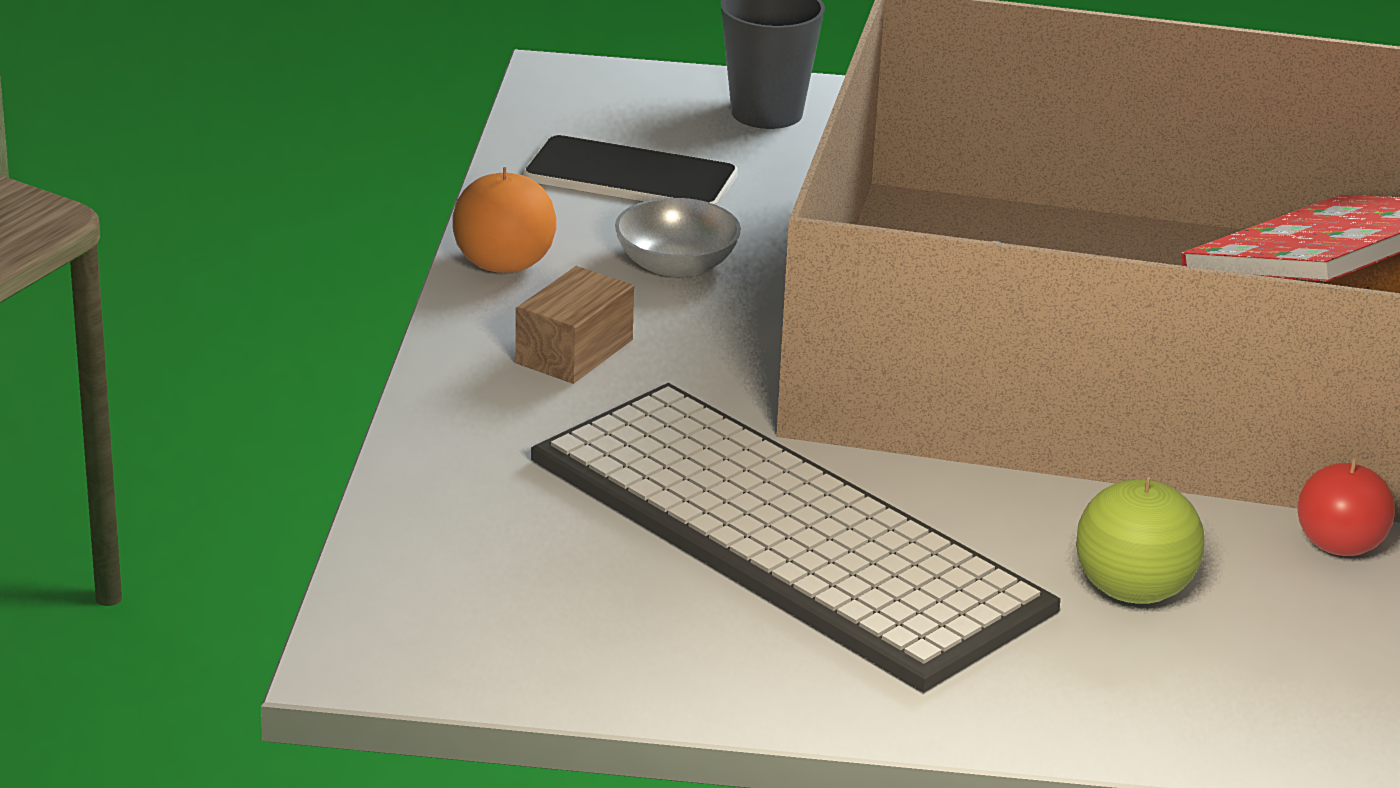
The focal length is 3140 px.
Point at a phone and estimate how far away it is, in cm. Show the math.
Location: (628, 171)
Endpoints: (533, 157), (728, 189)
Apparent size = √((728 - 533)² + (189 - 157)²) = 198 px
Real size ≈ 16.1 cm
Distance from the camera = focal length × real size / apparent size = 3140 × 16.1 / 198 = 255.3 cm
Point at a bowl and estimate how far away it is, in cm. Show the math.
Location: (677, 235)
Endpoints: (617, 237), (738, 237)
Apparent size = 738 - 617 = 121 px
Real size ≈ 9.2 cm
Distance from the camera = focal length × real size / apparent size = 3140 × 9.2 / 121 = 238.7 cm
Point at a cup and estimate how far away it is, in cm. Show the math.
Location: (770, 58)
Endpoints: (727, 64), (812, 64)
Apparent size = 812 - 727 = 85 px
Real size ≈ 6.9 cm
Distance from the camera = focal length × real size / apparent size = 3140 × 6.9 / 85 = 254.9 cm
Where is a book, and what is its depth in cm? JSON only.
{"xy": [1309, 241], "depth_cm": 222.8}
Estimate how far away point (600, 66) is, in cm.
268.8
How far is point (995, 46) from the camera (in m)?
2.43
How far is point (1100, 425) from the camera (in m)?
2.12
